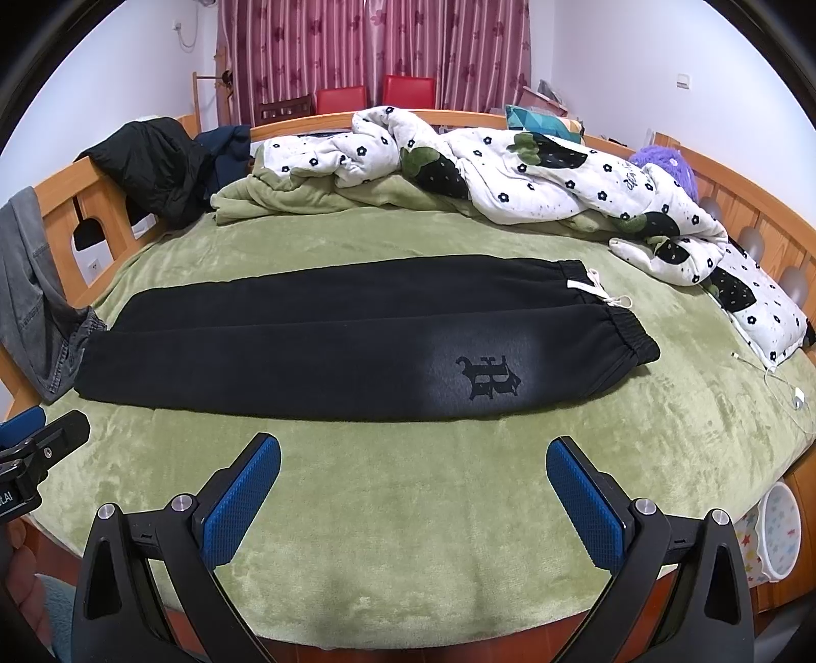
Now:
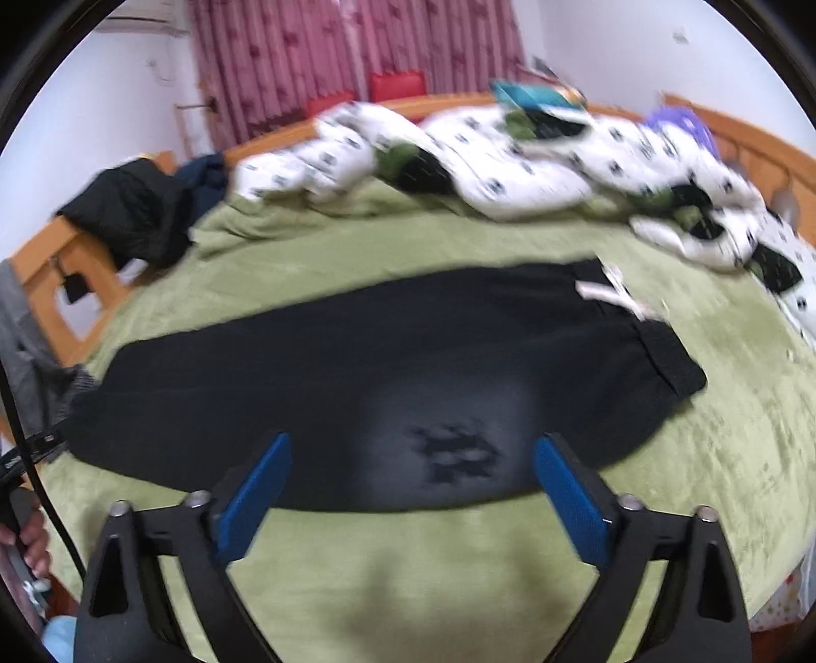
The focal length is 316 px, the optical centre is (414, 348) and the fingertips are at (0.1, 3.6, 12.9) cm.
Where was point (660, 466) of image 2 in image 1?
[627, 405]
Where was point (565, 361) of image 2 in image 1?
[558, 324]
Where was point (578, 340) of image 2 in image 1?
[566, 312]
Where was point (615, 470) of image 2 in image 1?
[595, 402]
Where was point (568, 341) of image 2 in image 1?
[560, 311]
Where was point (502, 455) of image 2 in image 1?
[521, 381]
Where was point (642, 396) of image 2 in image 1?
[613, 357]
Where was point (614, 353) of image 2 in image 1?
[593, 327]
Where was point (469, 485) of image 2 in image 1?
[502, 398]
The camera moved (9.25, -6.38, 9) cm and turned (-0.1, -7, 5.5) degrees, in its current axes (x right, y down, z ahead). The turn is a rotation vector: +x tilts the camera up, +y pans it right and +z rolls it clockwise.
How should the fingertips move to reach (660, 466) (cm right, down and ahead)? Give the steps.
Match in image 1: (627, 405)
Lens distortion: too large to triangulate
Depth by eye: about 20.8 cm
Right of the camera: about 22.6 cm
Down from the camera: about 10.8 cm
From the fingertips = (right, down, depth) - fingertips = (22.6, 10.8, 20.8) - (0.1, 3.6, 12.9) = (22.5, 7.2, 7.9) cm
Between the fingers? no
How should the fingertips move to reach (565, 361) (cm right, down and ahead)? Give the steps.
Match in image 1: (558, 324)
Lens distortion: too large to triangulate
Depth by eye: about 26.5 cm
Right of the camera: about 13.8 cm
Down from the camera: about 1.3 cm
From the fingertips = (right, down, depth) - fingertips = (13.8, 1.3, 26.5) - (0.1, 3.6, 12.9) = (13.7, -2.3, 13.6) cm
Between the fingers? no
